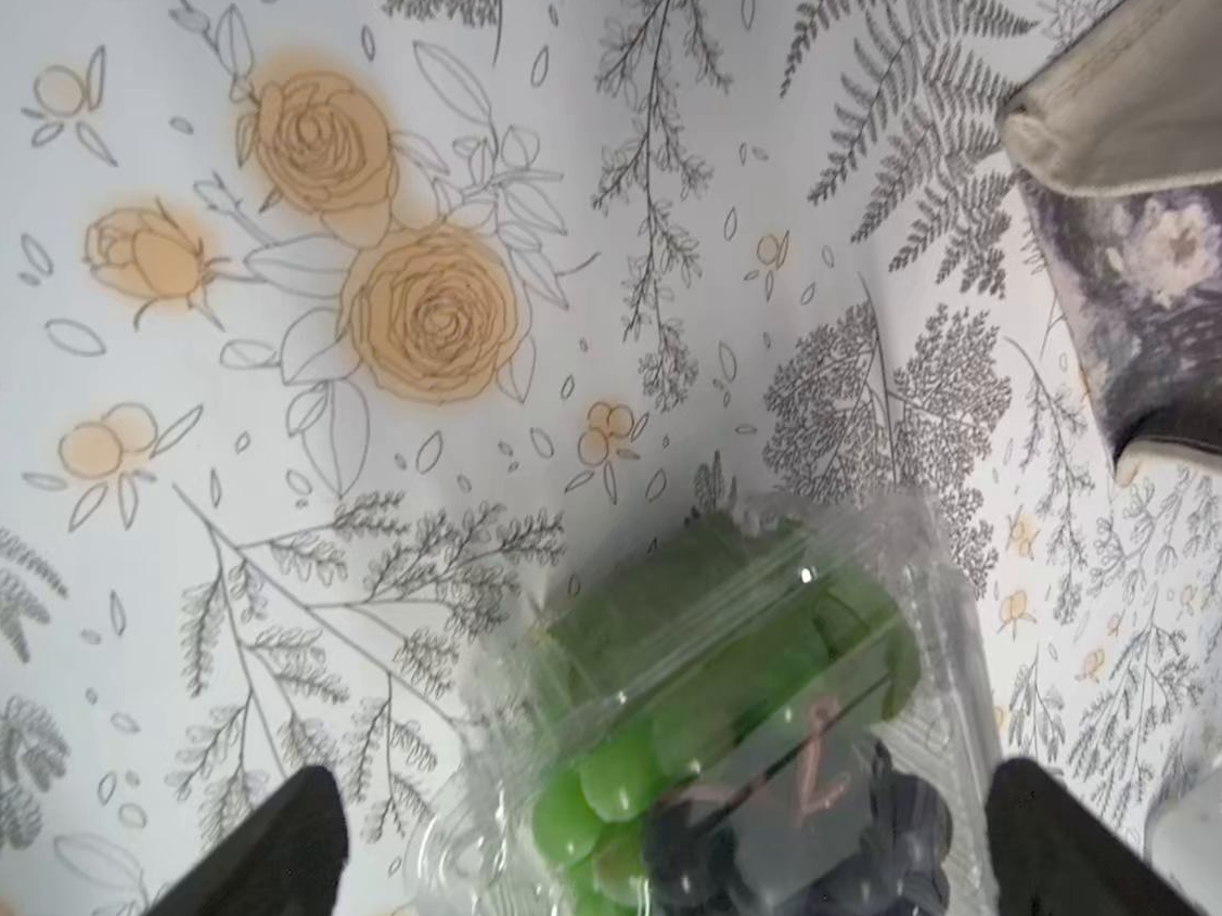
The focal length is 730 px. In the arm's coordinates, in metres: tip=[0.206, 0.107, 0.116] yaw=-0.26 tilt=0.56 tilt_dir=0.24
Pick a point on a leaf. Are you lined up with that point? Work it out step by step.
Leaf: at (446, 74)
Spot straight below the gripper: (459, 515)
Error right in the picture ≈ 0.003 m
Error up in the picture ≈ 0.098 m
Picture right, in the arm's axes = (cos(yaw), sin(yaw)) = (cos(-0.26), sin(-0.26)) = (0.966, -0.257)
Picture up, in the arm's axes = (-sin(yaw), cos(yaw)) = (0.257, 0.966)
Move = error right × picture right + error up × picture up = 0.003 × (0.966, -0.257) + 0.098 × (0.257, 0.966) = (0.028, 0.094) m
New position = tip + move = (0.206, 0.107) + (0.028, 0.094) = (0.234, 0.201) m
Length of the move = √(0.028² + 0.094²) = 0.098 m
Lined up (within 0.02 m)? 0.098 ≥ 0.02, so no
